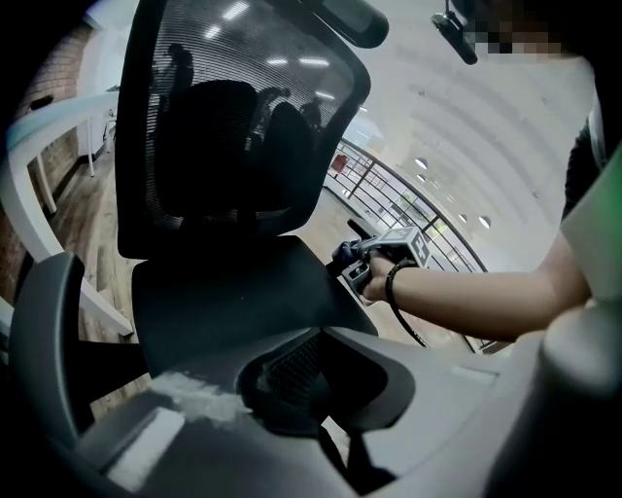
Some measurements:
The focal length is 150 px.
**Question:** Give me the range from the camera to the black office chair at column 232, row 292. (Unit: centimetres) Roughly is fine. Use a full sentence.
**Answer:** From the lens, the black office chair at column 232, row 292 is about 29 cm away.

